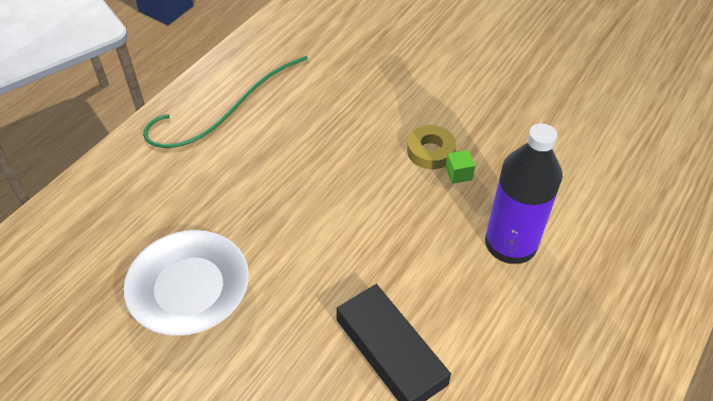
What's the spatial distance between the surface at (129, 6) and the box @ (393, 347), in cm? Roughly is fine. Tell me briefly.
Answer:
That's roughly 219 centimetres.
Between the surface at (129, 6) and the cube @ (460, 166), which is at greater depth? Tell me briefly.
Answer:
Looks like the surface at (129, 6).
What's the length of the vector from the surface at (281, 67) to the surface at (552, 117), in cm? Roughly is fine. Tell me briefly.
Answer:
43 centimetres or so.
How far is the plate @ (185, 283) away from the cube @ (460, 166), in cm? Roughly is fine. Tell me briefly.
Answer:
39 centimetres or so.
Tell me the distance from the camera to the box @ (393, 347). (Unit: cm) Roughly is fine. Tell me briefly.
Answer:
Roughly 82 centimetres from the viewpoint.
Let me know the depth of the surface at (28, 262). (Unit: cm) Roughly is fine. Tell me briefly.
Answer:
Its depth is about 93 centimetres.
